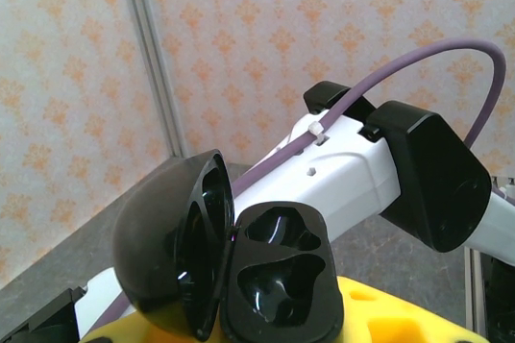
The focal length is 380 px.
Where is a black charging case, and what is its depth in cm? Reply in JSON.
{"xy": [188, 261], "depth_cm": 5.8}
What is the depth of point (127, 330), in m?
0.064
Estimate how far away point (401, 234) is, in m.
0.635
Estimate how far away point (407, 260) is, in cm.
58.3
